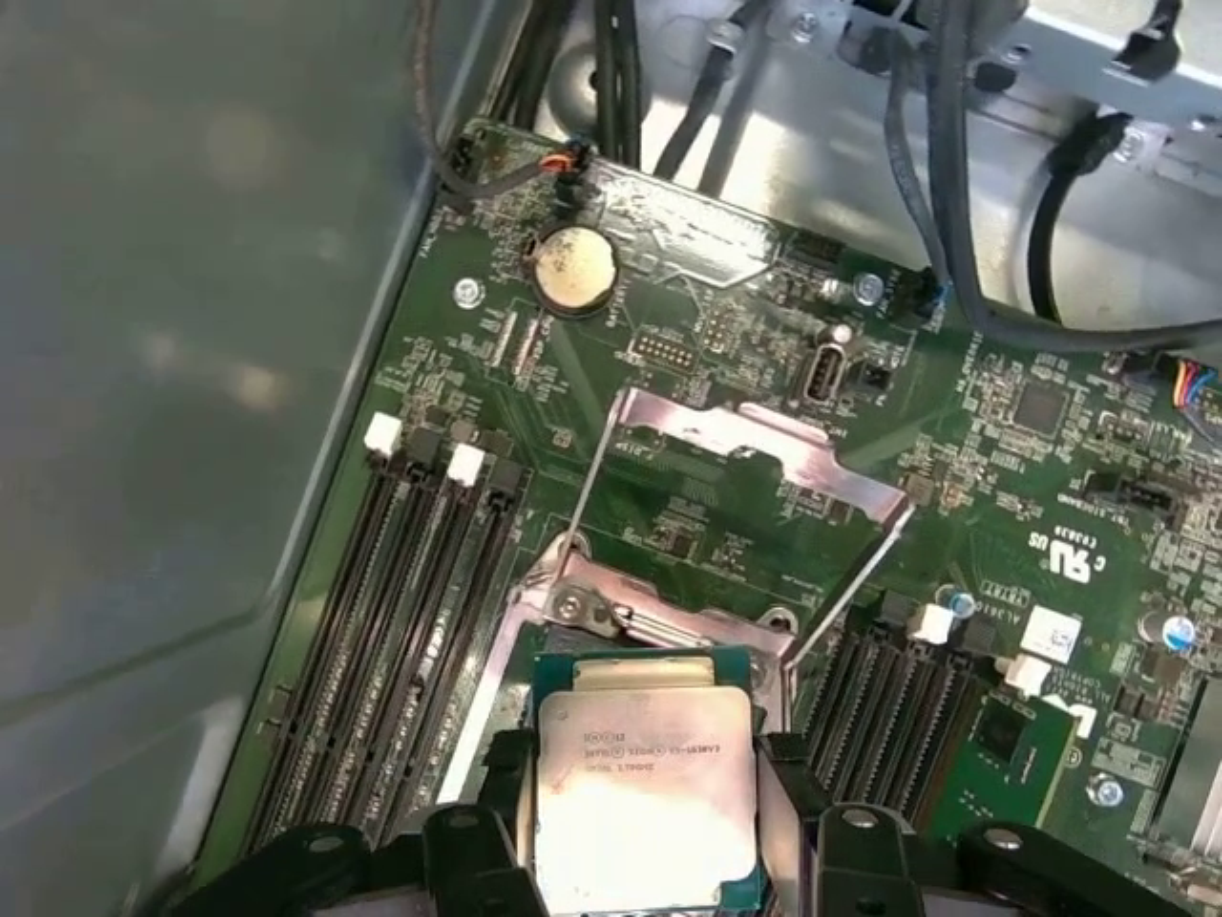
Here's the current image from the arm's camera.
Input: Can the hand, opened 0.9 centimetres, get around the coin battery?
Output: No.
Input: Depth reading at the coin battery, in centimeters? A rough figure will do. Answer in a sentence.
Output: From the lens, the coin battery is about 19 centimetres away.
